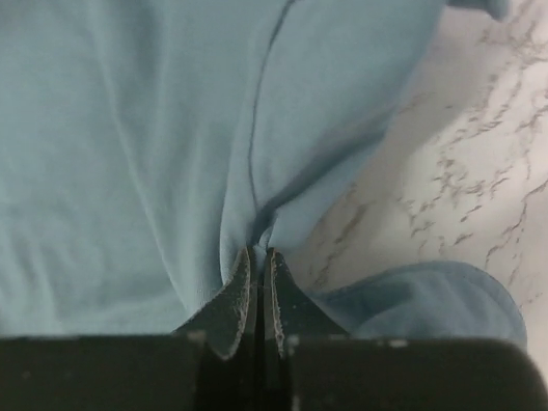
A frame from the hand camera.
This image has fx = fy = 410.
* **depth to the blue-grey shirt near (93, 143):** 25 centimetres
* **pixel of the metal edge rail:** no metal edge rail in this image
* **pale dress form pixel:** no pale dress form visible
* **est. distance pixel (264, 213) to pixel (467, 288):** 12 centimetres
